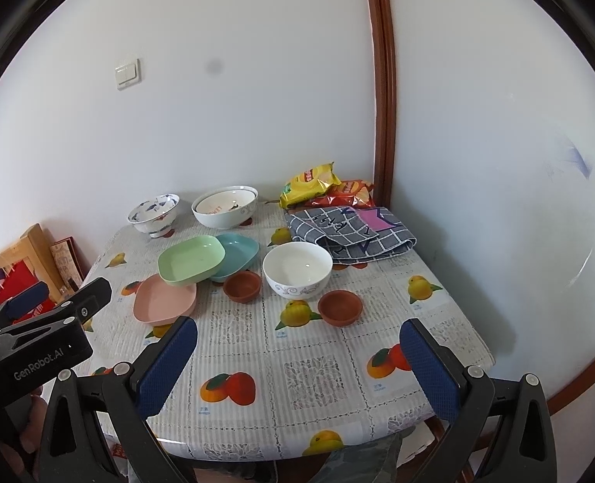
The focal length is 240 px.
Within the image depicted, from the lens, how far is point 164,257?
46.3 centimetres

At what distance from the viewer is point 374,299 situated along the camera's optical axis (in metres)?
0.414

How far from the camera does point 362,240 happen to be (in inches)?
20.13

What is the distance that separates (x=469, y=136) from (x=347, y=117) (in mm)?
417

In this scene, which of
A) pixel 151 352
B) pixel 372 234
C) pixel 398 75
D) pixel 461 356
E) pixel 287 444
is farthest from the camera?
pixel 398 75

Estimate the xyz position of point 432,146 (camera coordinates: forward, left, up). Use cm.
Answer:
(54.2, -36.6, 26.3)

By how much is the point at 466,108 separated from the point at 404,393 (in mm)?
580

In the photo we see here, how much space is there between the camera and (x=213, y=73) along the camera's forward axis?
0.559 meters

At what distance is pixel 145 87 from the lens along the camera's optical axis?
0.521m

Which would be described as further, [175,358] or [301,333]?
[301,333]

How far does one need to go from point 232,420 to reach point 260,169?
698 millimetres

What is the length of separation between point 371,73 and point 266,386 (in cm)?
88.6

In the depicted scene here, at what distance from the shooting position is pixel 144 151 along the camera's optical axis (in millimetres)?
635

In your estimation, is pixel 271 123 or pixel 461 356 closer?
pixel 461 356

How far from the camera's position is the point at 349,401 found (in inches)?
10.38

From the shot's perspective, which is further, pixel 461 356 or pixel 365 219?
pixel 365 219

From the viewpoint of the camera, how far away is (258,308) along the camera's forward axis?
0.416 meters

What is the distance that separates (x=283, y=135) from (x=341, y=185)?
0.246 m

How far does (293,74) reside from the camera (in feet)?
1.985

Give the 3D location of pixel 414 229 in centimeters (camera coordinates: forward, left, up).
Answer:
(70.8, -37.6, 4.0)

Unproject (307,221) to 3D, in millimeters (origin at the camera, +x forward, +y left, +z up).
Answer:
(566, -24, 48)

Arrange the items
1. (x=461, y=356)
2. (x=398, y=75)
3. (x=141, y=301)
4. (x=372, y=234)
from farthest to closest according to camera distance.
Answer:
1. (x=398, y=75)
2. (x=372, y=234)
3. (x=141, y=301)
4. (x=461, y=356)

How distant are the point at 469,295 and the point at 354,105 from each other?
26.37 inches
